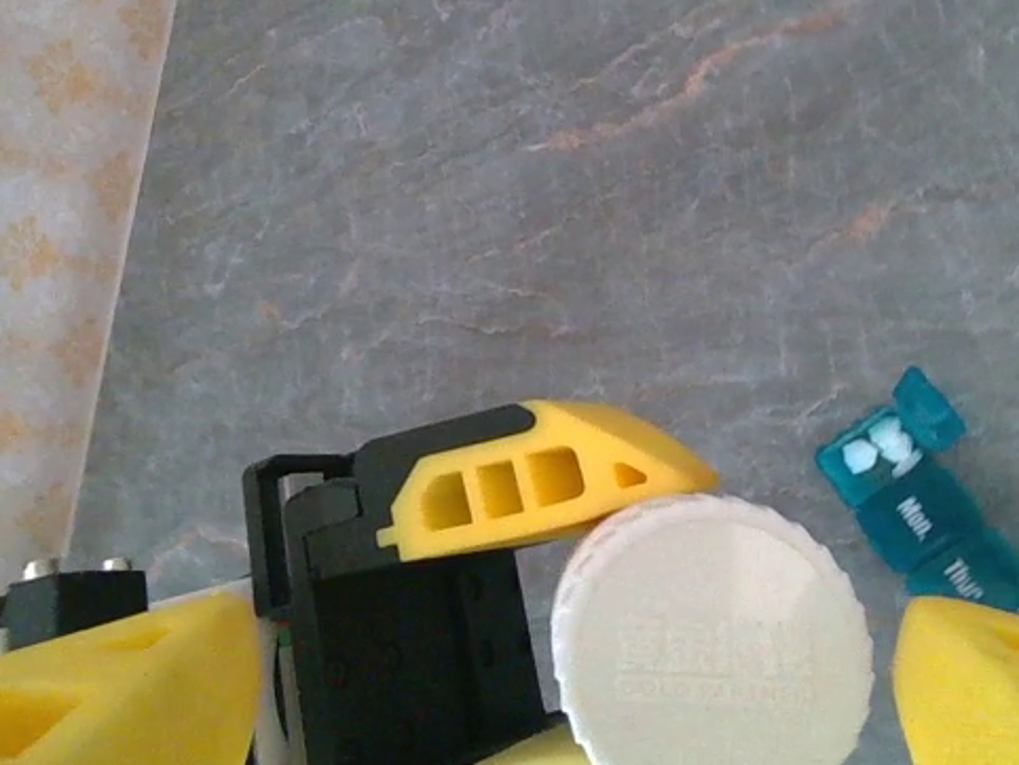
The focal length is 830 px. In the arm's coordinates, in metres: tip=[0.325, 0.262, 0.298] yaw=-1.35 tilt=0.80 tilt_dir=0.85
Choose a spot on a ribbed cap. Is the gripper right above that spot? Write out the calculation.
Ribbed cap: at (711, 658)
Spot straight below the gripper: (631, 619)
Error right in the picture ≈ 0.008 m
Error up in the picture ≈ -0.005 m
Picture right, in the arm's axes = (cos(yaw), sin(yaw)) = (cos(-1.35), sin(-1.35)) = (0.219, -0.976)
Picture up, in the arm's axes = (-sin(yaw), cos(yaw)) = (0.976, 0.219)
Move = error right × picture right + error up × picture up = 0.008 × (0.219, -0.976) + (-0.005) × (0.976, 0.219) = (-0.003, -0.009) m
Target = tip + move = (0.325, 0.262) + (-0.003, -0.009) = (0.322, 0.253) m
Distance to move = √((-0.003)² + (-0.009)²) = 0.009 m
Lined up (within 0.02 m)? 0.009 < 0.02, so yes
